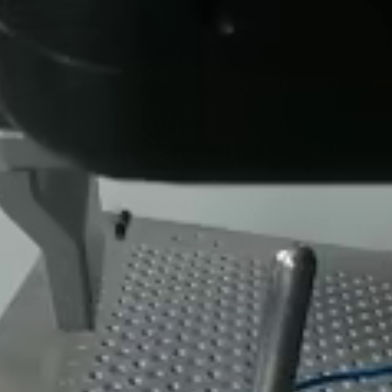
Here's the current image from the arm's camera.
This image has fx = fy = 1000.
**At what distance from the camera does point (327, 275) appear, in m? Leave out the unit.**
0.690

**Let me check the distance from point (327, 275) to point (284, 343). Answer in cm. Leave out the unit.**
43.9

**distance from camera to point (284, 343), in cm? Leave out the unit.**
25.7

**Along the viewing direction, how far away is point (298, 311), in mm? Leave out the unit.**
254

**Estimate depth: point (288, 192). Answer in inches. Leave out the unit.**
48.6

